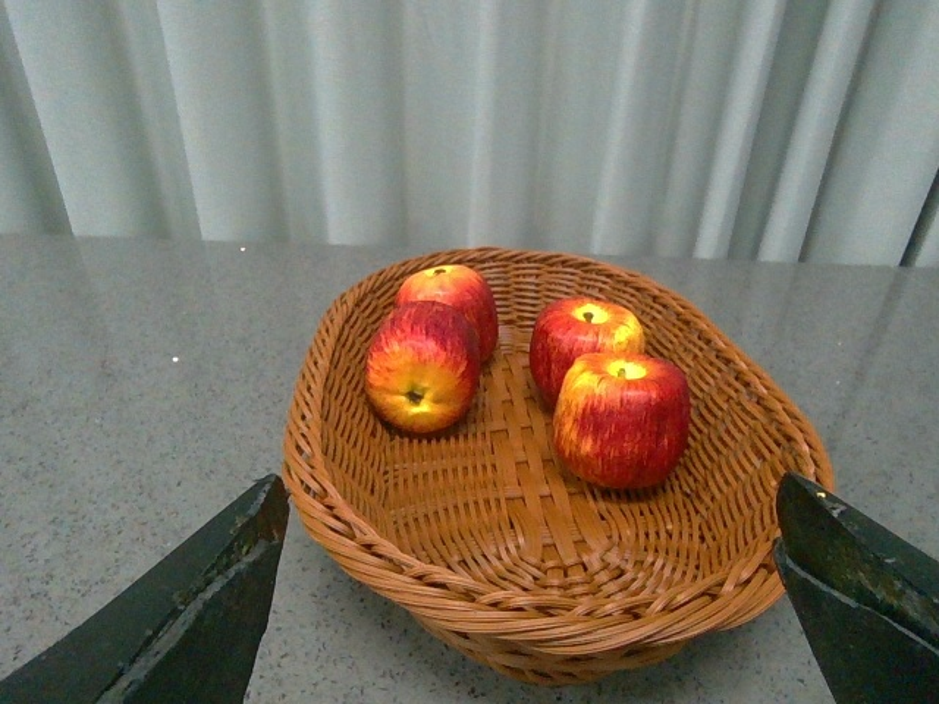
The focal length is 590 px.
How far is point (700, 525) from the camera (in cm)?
28.1
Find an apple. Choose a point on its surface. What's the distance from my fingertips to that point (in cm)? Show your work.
Where the fingertips would meet: pixel (520, 483), depth ≈ 10.2 cm
Apple: pixel (624, 404), depth ≈ 27.1 cm
Ahead = object depth - fingertip depth = 27.1 - 10.2 = 16.9 cm
Right of the fingertips ≈ 6.3 cm
Down from the fingertips ≈ -0.1 cm
Straight-line distance = √(ahead² + right² + down²) = √(16.9² + 6.3² + (-0.1)²) = 18.0 cm
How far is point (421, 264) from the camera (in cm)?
43.6
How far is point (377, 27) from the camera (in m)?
0.580
